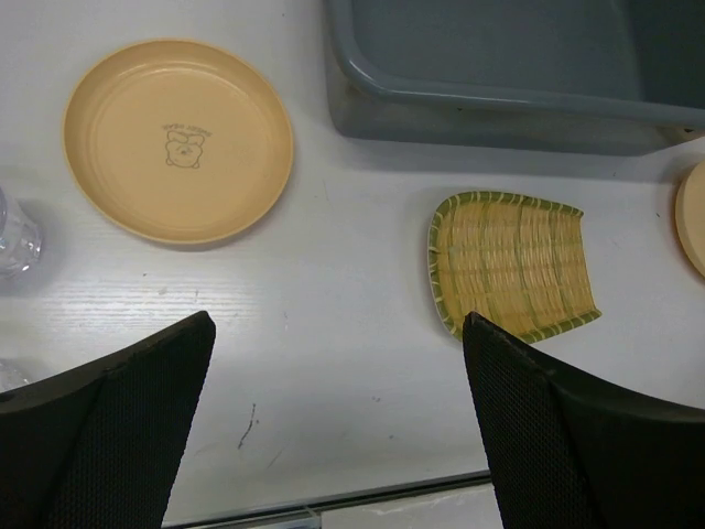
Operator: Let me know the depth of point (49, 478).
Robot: 6.9 cm
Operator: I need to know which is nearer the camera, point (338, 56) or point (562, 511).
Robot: Point (562, 511)
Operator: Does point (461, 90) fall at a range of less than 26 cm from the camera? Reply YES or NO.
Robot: NO
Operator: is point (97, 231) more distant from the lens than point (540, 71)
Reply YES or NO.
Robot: NO
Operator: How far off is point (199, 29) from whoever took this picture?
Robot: 43.6 cm
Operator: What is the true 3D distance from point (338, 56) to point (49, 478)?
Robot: 31.8 cm
